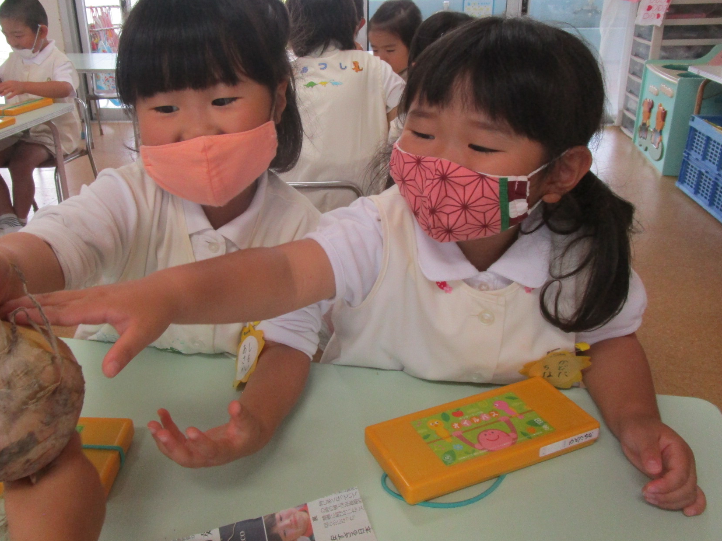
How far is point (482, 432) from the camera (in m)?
0.744
